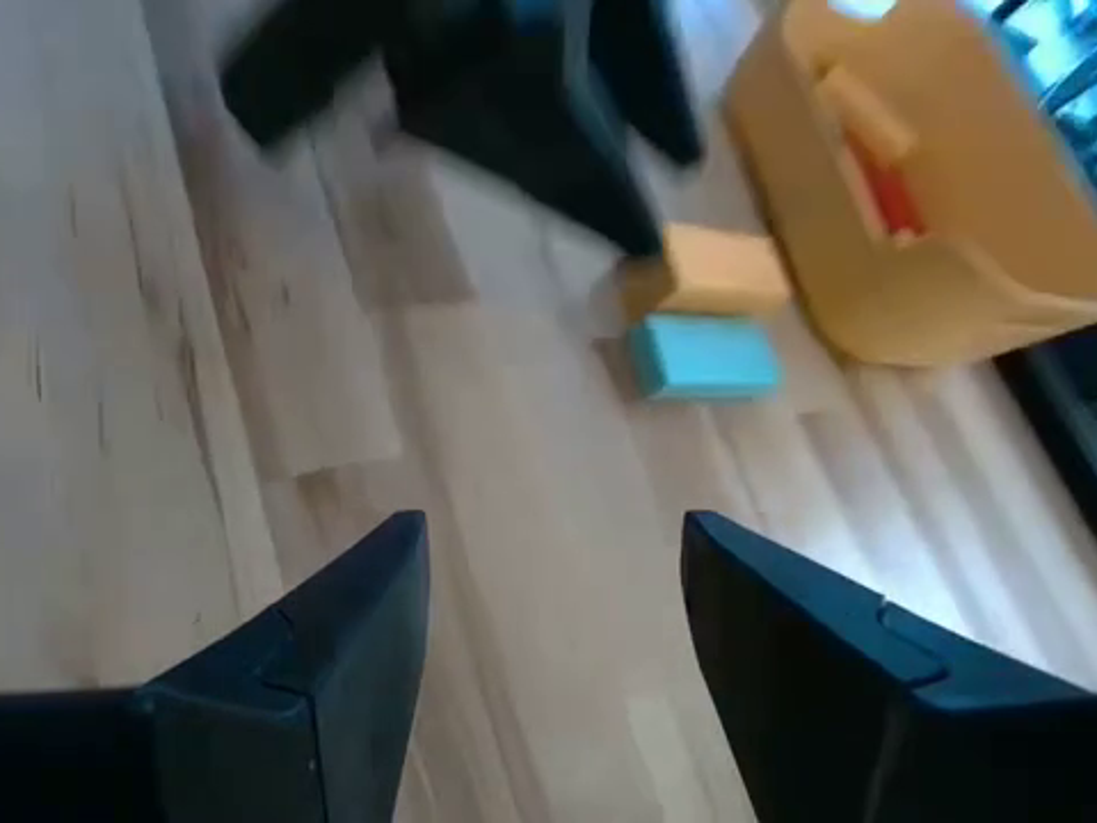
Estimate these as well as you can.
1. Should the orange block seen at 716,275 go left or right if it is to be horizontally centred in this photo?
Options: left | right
left
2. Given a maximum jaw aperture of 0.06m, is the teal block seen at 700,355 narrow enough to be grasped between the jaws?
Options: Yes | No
Yes
